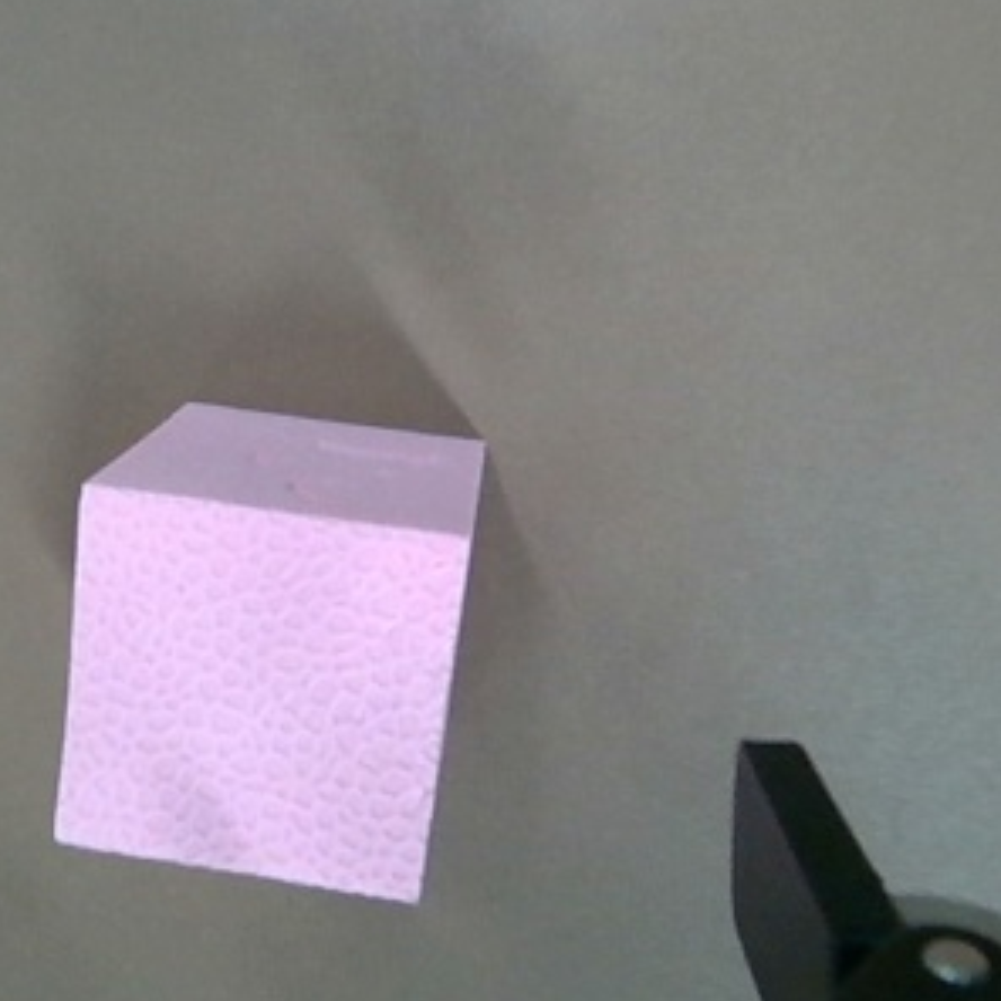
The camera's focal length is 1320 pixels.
- width of the lone pink cube?
- I'd put it at 0.059 metres.
- For this image, determine the depth of the lone pink cube.
- About 0.201 metres from the camera.
